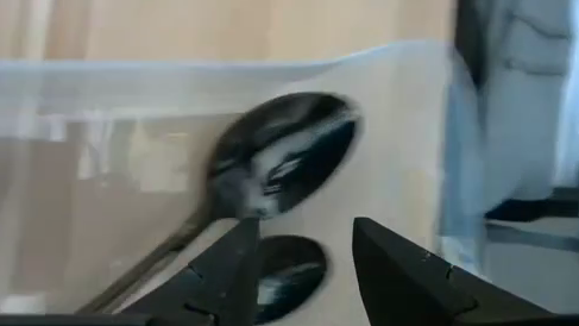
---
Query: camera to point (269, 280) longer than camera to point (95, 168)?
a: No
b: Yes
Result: b
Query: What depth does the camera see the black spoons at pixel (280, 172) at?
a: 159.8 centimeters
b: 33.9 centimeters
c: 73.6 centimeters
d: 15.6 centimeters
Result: d
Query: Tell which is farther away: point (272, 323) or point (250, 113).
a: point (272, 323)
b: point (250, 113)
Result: a
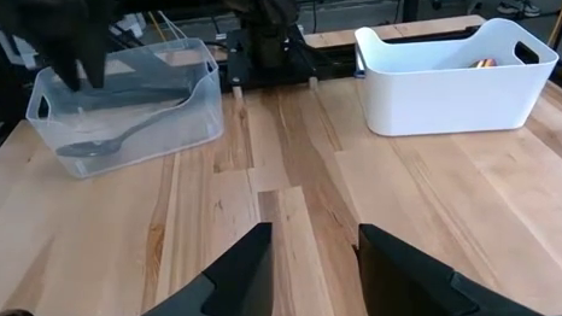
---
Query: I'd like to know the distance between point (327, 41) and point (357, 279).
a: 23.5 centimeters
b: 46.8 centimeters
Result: b
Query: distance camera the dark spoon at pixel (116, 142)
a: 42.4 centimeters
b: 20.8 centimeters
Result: a
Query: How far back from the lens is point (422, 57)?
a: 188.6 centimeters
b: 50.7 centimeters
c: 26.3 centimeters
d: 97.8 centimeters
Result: b
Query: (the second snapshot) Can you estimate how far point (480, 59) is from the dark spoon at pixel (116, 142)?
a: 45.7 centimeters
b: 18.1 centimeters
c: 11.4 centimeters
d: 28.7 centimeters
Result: a
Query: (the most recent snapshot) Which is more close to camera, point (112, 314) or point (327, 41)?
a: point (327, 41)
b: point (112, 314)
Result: b
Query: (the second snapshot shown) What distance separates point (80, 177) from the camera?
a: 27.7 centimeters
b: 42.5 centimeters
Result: b
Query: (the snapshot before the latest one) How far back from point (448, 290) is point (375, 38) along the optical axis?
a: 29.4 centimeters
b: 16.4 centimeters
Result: b
